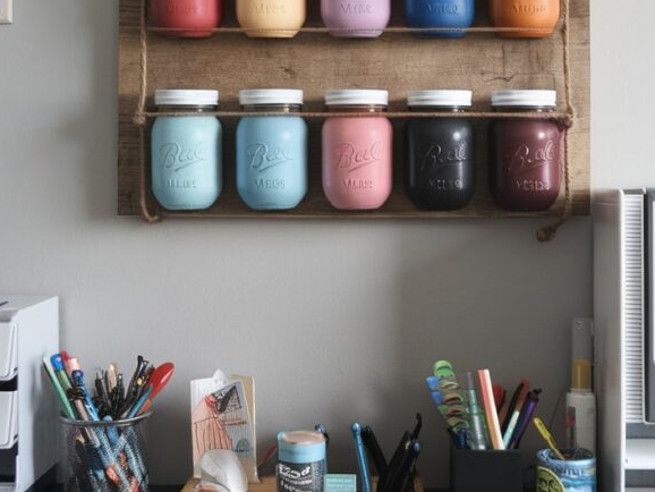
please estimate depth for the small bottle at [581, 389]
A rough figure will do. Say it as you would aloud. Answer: two hundred three centimetres
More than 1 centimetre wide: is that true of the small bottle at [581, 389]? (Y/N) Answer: Y
